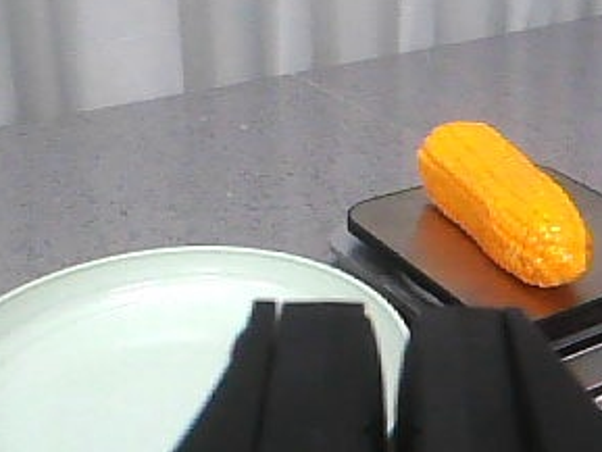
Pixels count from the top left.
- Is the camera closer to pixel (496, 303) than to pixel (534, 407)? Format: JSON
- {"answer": false}
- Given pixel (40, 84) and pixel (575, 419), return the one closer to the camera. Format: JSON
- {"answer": "pixel (575, 419)"}
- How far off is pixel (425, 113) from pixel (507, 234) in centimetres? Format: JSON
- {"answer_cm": 33.4}
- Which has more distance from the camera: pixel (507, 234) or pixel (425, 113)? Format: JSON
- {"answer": "pixel (425, 113)"}
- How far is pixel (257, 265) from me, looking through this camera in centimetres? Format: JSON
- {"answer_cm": 50.7}
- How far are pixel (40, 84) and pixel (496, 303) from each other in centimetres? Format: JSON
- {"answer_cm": 47.5}
